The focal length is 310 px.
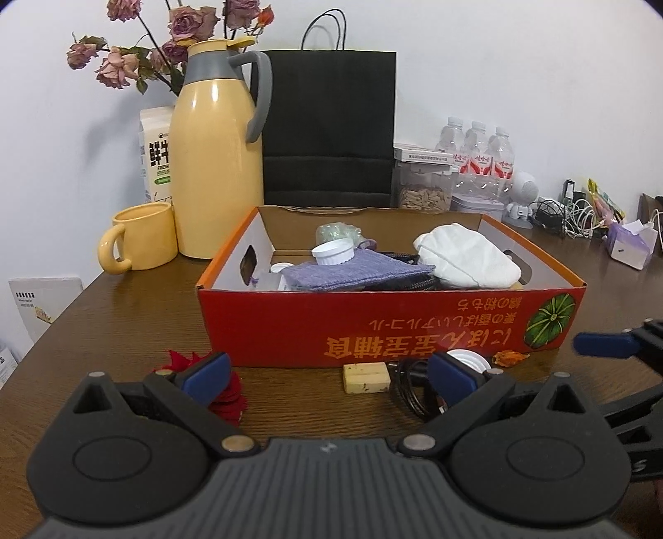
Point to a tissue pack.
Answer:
(630, 245)

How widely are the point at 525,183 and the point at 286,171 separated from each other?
536mm

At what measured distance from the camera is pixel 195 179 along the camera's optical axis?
0.362m

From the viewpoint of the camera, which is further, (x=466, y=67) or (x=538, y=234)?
(x=538, y=234)

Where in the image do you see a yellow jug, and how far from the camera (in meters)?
[216, 166], 0.360 meters

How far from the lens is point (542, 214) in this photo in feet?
2.071

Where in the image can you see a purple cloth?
(351, 271)

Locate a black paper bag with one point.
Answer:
(327, 128)

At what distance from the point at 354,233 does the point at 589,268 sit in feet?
1.518

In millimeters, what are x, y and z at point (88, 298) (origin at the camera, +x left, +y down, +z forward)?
(309, 28, 307)

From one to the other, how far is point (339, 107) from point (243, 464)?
0.533 meters

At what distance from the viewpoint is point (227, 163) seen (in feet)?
1.195

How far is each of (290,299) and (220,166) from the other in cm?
25.4

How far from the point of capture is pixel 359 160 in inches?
20.04

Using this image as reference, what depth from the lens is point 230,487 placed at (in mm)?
45

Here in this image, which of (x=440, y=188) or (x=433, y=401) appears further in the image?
(x=440, y=188)

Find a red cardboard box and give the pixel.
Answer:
(415, 331)

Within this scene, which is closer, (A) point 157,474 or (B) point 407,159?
(A) point 157,474

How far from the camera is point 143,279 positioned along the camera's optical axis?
0.357 m

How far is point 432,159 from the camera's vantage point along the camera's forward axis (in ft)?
1.558

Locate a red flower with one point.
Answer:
[224, 393]

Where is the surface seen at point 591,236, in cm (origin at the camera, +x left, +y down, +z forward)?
(-69.8, -10.9, 60.4)

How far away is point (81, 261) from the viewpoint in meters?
0.649
